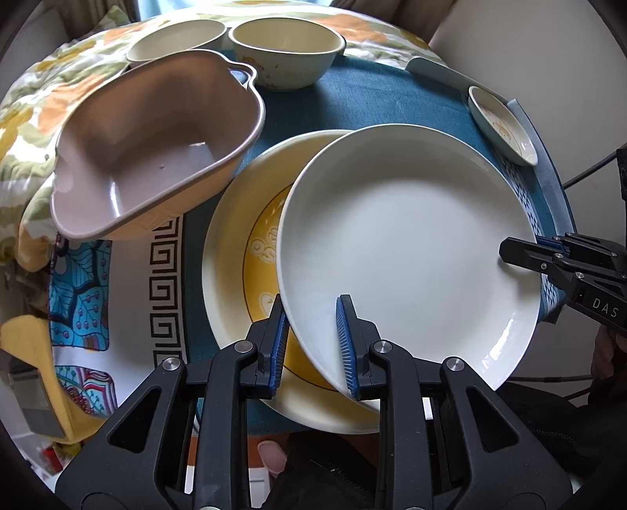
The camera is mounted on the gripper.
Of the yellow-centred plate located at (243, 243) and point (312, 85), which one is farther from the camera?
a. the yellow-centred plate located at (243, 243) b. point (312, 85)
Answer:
b
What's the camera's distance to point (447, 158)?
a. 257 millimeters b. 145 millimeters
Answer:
b
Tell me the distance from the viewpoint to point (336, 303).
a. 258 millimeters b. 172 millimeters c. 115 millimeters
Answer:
c
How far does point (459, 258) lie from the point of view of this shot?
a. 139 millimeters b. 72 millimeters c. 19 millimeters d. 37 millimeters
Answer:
a
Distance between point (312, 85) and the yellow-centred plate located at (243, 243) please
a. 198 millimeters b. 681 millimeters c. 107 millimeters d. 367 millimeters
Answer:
a
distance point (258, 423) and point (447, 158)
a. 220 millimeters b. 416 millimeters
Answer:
a
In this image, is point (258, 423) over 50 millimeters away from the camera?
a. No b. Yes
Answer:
b
